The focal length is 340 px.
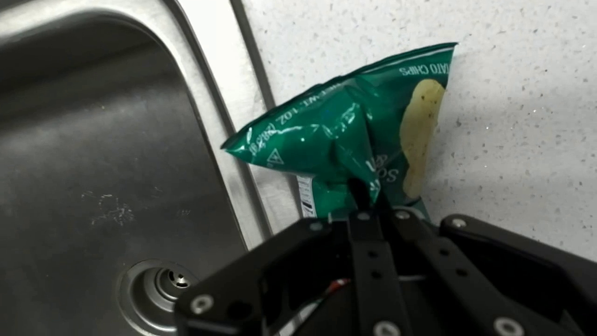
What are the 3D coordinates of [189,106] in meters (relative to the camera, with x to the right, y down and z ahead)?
(-0.115, -0.059, 0.347)

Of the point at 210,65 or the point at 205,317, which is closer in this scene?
the point at 205,317

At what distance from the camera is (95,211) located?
0.391m

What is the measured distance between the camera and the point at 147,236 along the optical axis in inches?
15.61

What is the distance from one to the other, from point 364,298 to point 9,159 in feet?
1.481

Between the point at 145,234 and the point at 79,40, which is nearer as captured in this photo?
the point at 79,40

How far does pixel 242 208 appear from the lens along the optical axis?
9.31 inches

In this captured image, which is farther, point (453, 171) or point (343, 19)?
point (453, 171)

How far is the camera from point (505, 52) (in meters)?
0.198

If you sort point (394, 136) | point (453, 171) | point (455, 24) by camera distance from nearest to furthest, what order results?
point (394, 136) → point (455, 24) → point (453, 171)

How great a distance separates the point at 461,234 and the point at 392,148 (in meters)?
0.047

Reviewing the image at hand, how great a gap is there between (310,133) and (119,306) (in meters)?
0.421

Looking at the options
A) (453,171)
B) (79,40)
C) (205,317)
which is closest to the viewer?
(205,317)

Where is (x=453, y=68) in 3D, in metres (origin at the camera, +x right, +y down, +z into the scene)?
(0.090, -0.057, 0.202)

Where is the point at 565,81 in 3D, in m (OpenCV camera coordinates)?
(0.155, -0.048, 0.200)

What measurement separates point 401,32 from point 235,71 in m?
0.101

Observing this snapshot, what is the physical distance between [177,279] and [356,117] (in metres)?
0.413

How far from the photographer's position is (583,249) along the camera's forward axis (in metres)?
0.228

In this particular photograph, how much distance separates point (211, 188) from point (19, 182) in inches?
8.67

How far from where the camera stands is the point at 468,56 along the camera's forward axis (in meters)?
0.200

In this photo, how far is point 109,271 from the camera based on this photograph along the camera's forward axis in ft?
1.358

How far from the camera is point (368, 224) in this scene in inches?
4.64

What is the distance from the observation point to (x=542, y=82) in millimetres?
201
